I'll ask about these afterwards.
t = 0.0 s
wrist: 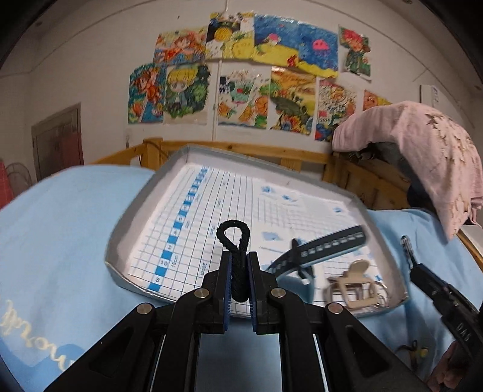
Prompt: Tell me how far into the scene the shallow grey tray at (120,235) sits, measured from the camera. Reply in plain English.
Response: The shallow grey tray at (120,235) sits about 14.4 cm away.

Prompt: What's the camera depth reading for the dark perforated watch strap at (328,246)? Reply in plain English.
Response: The dark perforated watch strap at (328,246) sits about 10.9 cm away.

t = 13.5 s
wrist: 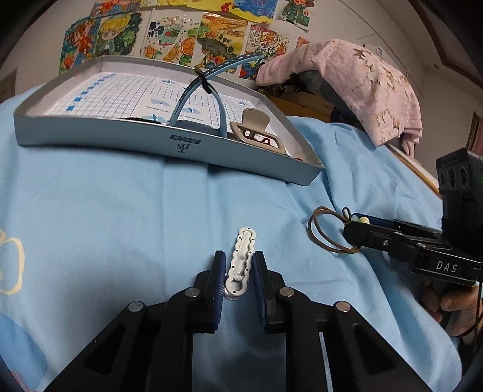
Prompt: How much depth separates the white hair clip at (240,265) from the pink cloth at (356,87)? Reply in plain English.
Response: It's 25.1 cm deeper.

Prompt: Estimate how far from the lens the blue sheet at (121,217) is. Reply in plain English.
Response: 9.3 cm or so.

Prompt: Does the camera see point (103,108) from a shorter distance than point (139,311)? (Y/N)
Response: N.

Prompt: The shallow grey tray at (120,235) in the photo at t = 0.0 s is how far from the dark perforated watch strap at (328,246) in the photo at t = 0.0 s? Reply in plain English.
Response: The distance is about 17.0 cm.

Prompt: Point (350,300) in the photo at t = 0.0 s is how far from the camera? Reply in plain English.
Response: About 14.5 cm.

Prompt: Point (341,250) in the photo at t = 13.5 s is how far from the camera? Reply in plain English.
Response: The camera is 11.9 cm from point (341,250) in the photo at t = 13.5 s.

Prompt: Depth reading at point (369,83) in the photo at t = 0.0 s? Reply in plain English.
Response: It's roughly 72.1 cm from the lens.

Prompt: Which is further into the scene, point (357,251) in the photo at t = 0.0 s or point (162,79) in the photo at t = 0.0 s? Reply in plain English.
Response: It's point (162,79) in the photo at t = 0.0 s.

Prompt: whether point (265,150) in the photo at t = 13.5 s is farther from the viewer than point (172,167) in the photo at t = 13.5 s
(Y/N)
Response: Y.

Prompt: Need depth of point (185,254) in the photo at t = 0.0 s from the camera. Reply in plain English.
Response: Depth: 17.8 cm.

